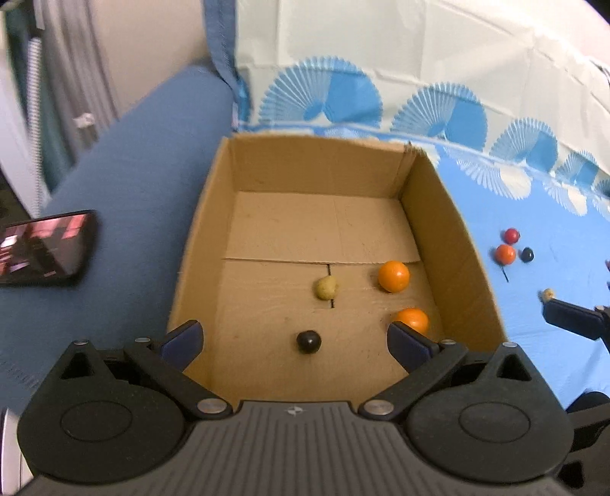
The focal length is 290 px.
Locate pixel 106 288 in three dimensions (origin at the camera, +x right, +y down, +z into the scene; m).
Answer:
(-0.166, 0.029, 0.204)

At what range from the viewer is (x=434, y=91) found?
1.669 ft

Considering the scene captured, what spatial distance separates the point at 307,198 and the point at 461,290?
0.262 meters

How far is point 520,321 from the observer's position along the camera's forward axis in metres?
0.337

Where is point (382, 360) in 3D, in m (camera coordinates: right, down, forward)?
(0.093, 0.116, 0.288)

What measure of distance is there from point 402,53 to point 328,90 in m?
0.191

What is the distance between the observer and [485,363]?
0.077 m

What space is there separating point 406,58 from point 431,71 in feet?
0.214

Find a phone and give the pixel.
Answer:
(42, 248)

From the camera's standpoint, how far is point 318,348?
28.4 cm

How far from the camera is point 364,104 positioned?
55.0 centimetres

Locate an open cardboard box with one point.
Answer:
[198, 244]

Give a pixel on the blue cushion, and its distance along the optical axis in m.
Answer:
(145, 198), 0.274 m

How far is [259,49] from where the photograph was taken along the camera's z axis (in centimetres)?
47.4

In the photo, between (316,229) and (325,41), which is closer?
(316,229)

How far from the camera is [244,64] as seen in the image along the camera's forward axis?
19.45 inches

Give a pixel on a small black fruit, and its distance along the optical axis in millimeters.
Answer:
(309, 342), 278 millimeters

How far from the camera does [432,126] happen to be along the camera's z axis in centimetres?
57.2

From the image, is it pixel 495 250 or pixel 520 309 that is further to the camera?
pixel 495 250

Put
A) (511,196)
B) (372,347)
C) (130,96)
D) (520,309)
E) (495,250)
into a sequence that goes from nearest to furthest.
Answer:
(372,347)
(520,309)
(495,250)
(511,196)
(130,96)

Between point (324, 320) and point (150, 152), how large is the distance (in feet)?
0.990
